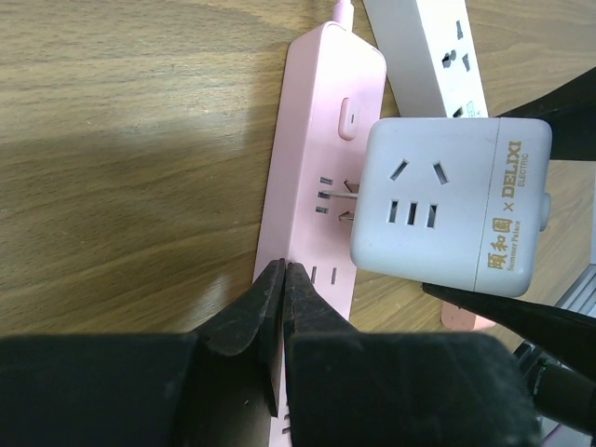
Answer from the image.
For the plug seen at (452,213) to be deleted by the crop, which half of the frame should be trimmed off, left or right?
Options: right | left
right
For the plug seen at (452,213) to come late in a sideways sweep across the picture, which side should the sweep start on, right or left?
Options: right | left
left
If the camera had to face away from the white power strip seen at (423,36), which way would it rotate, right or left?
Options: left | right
left
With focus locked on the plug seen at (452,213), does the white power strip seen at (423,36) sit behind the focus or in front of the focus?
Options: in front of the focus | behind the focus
behind the focus
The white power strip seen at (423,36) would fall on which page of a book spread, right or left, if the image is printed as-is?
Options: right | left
right
